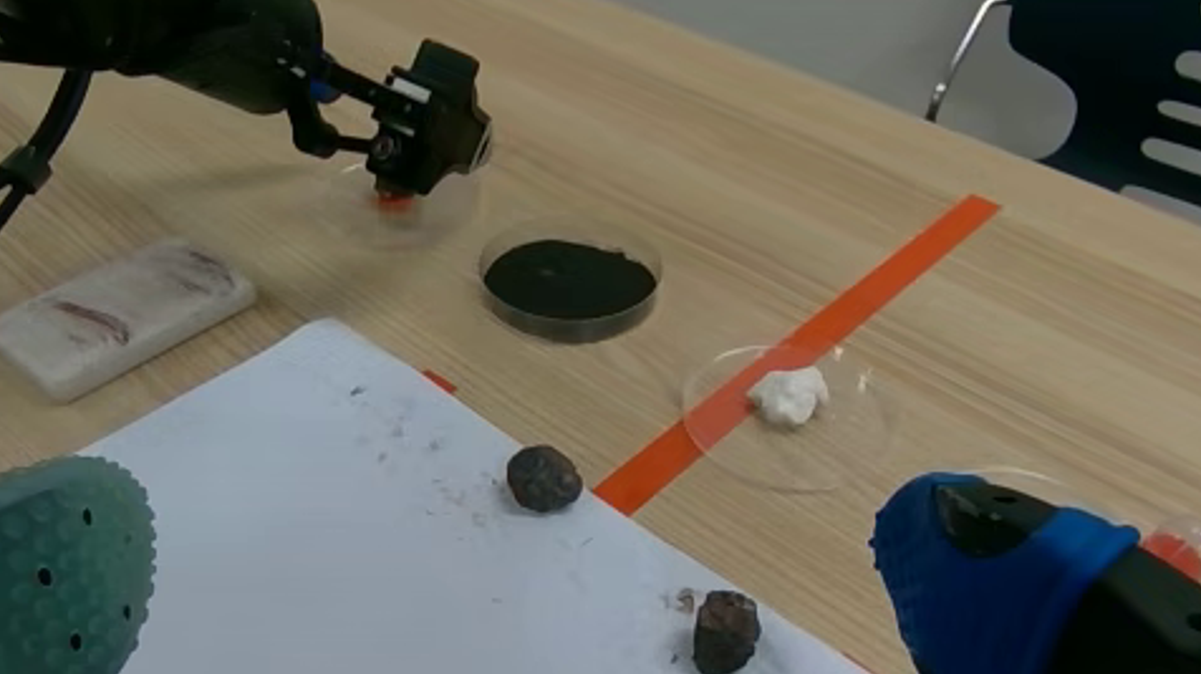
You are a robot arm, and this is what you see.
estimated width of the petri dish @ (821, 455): 3.6 in.
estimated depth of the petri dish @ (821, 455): 16.4 in.
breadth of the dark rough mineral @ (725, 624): 0.9 in.
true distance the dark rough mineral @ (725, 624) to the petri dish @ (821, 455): 4.5 in.
